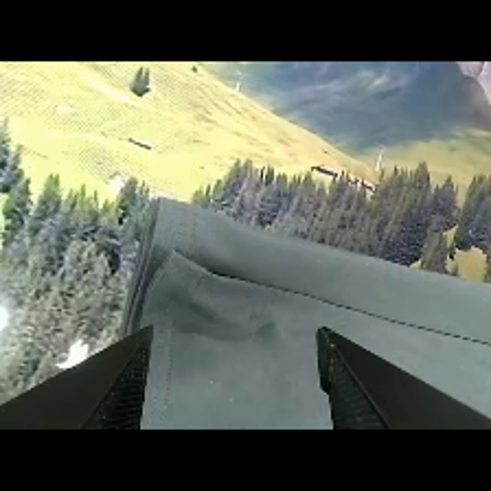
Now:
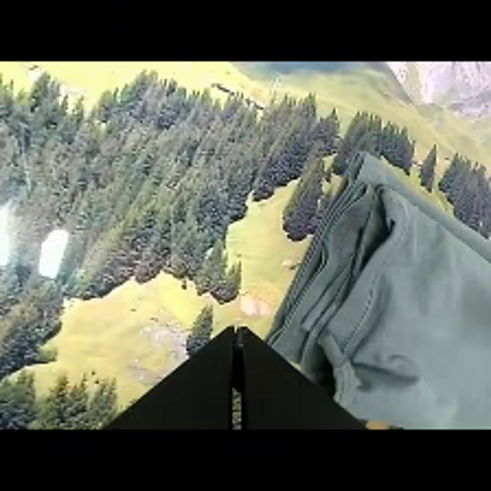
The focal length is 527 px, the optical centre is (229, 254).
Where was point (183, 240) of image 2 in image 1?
out of view
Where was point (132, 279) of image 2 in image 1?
out of view
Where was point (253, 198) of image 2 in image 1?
out of view
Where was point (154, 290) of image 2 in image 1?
out of view
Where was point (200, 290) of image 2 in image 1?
out of view
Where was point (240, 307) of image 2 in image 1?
out of view
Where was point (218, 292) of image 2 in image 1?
out of view
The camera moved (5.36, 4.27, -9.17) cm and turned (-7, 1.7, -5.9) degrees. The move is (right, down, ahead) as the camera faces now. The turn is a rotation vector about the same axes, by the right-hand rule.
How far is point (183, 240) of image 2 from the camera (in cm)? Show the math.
Same point in image 1: out of view, so can't triangulate
Depth by eye ≈ 20.1 cm
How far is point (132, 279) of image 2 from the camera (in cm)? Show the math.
Same point in image 1: out of view, so can't triangulate
Depth by eye ≈ 19.3 cm
